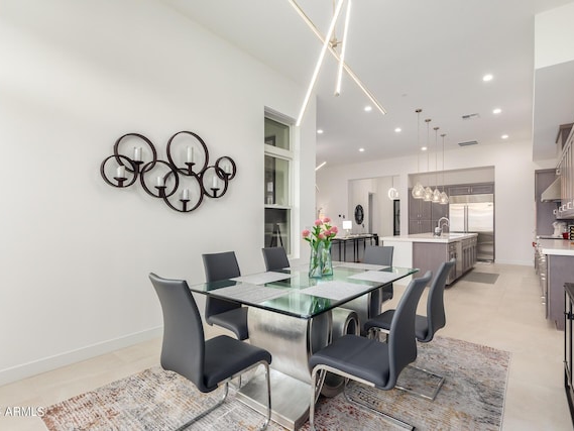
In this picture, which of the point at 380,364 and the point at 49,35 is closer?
the point at 380,364

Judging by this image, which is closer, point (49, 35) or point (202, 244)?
point (49, 35)

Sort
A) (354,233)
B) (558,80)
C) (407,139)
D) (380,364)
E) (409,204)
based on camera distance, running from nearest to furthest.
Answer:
(380,364) → (558,80) → (407,139) → (409,204) → (354,233)

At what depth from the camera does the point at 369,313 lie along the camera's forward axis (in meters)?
2.69

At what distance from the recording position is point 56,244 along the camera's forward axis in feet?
8.23

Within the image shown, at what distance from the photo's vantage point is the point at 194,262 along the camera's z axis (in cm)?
342

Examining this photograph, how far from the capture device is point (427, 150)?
28.4 ft

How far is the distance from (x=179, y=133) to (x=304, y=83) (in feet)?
7.95

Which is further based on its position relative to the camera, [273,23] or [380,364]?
[273,23]

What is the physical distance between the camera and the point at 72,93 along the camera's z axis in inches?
102

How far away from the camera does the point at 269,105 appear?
433cm

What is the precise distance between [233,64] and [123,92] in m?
1.50

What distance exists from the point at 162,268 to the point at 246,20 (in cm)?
282

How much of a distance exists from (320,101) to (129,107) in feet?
10.9

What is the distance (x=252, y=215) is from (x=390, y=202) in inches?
357

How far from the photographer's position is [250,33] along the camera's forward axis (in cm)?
360

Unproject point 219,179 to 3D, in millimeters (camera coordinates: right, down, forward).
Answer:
(-789, -427, 3609)

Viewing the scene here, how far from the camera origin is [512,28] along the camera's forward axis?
3238 millimetres

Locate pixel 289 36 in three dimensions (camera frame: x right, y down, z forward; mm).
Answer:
(31, -2116, 3603)

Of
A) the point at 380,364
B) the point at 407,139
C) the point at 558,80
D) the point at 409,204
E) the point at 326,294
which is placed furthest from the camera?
the point at 409,204

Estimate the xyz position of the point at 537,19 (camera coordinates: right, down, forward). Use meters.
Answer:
(2.55, -1.99, 3.00)

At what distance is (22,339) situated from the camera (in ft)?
7.71

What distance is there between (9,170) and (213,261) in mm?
1642
